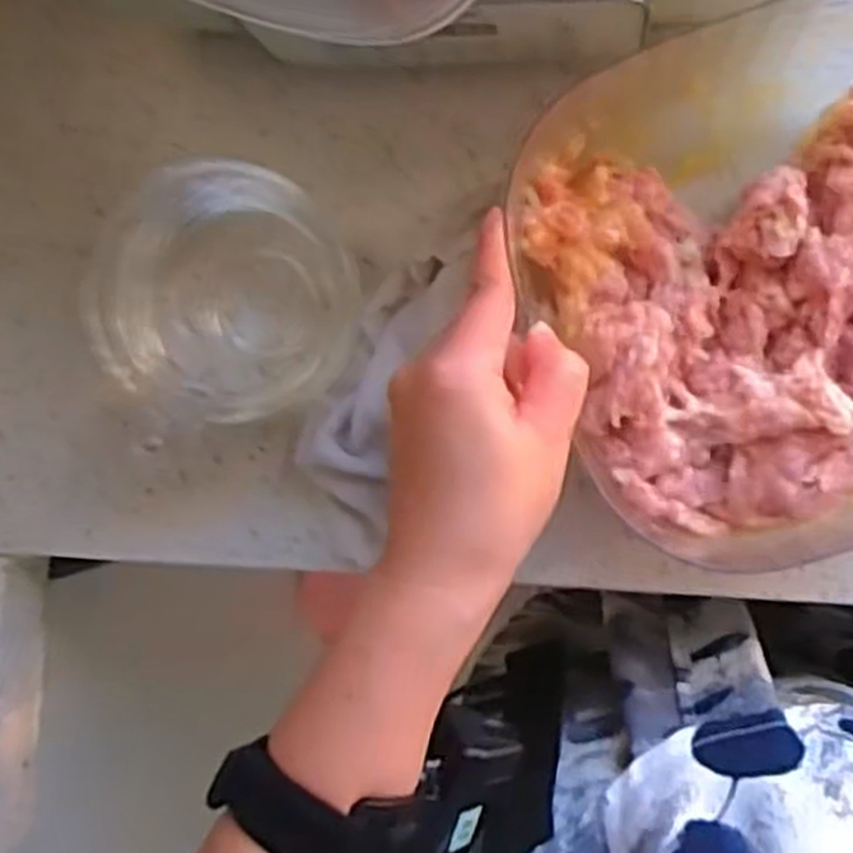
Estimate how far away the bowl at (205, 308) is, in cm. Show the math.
Edges: (81, 291), (363, 293)
Real span ≈ 12.5 cm
Span in the image = √((363 - 81)² + (293 - 291)²) = 282 px
Focal length ≈ 980 px
Distance = focal length × real span / span in the image = 980 × 12.5 / 282 = 43.4 cm
